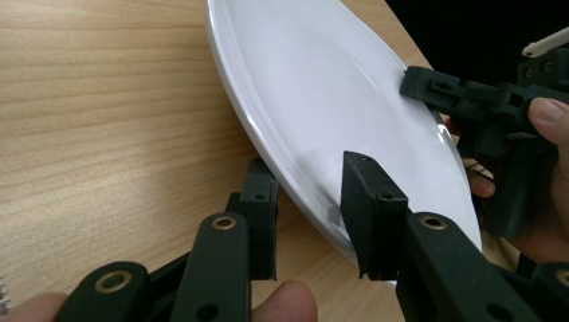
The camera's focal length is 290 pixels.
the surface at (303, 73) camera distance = 176 millimetres.
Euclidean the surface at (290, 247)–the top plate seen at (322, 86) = 103 millimetres.
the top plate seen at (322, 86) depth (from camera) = 184 millimetres.
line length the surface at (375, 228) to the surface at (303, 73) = 124 millimetres.
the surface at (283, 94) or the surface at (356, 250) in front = The surface at (356, 250).
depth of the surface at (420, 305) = 67 millimetres.
